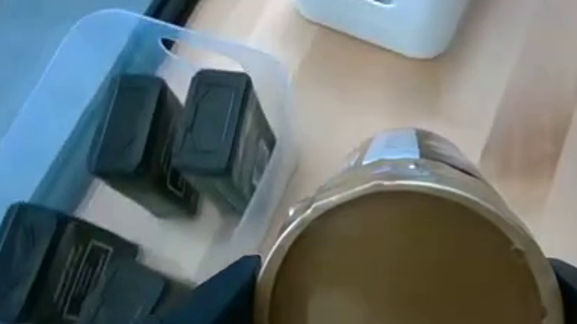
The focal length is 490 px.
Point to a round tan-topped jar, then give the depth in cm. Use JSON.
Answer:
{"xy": [399, 320], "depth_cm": 8.5}

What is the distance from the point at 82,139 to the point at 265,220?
0.119 metres

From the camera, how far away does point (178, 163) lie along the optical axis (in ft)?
0.810

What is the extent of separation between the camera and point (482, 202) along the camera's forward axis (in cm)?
7.9

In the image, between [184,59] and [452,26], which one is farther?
[184,59]

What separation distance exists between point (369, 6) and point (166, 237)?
0.650 ft

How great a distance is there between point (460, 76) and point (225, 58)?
17.0 cm

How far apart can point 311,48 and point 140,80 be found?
13.9cm

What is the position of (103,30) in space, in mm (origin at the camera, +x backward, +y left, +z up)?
(-307, 109, 77)

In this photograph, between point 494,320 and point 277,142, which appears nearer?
point 494,320

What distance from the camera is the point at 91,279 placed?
280 mm

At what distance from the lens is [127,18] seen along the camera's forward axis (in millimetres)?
303

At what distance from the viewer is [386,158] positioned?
0.336ft

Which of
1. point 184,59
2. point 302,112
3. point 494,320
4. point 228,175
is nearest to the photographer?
point 494,320

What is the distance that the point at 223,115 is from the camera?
0.254 m

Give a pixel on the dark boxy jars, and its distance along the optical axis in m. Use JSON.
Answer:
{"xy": [223, 139], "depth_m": 0.249}

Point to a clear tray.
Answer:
(33, 146)

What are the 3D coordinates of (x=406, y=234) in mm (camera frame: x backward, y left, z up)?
(-84, -21, -13)

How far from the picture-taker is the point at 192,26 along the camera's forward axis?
1.276 feet

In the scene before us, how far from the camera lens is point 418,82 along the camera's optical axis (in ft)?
1.105
